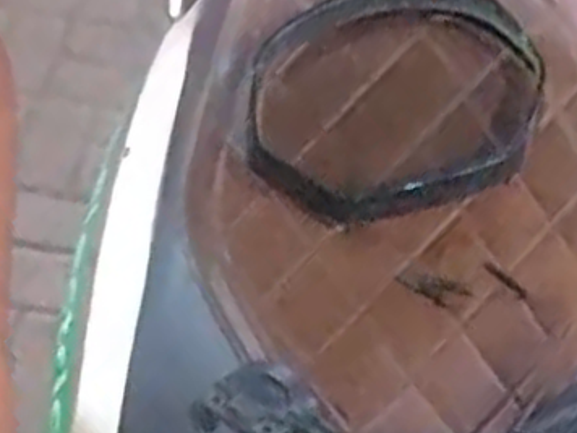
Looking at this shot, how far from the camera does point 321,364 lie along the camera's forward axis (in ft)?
2.078

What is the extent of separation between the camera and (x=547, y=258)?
0.686 metres

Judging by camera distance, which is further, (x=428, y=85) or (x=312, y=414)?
(x=428, y=85)

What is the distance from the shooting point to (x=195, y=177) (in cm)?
70.3

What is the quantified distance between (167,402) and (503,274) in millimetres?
216

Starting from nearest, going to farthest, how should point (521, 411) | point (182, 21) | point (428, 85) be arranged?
point (521, 411) < point (428, 85) < point (182, 21)

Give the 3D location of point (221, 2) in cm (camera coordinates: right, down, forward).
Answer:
(-4.6, -14.5, 77.4)

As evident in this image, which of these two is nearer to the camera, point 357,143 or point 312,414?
point 312,414

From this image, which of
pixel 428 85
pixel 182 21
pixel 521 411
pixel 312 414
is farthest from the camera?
pixel 182 21

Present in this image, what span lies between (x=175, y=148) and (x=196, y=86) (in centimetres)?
4.6

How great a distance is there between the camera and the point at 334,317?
2.147ft

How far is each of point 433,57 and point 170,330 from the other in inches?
9.52

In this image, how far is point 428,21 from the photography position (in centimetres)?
73.3

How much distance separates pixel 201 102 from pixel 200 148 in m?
0.037

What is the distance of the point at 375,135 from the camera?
0.714 m

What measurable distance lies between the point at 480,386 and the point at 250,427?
0.145m

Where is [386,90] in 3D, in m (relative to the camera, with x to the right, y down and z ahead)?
(0.062, -0.080, 0.713)

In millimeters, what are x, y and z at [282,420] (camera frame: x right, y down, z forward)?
(-3, 106, 572)

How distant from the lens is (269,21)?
760 mm

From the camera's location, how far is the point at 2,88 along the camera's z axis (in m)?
0.366

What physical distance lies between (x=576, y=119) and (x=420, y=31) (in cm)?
11.8

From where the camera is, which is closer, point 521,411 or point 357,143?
point 521,411

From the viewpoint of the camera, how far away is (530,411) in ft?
2.066
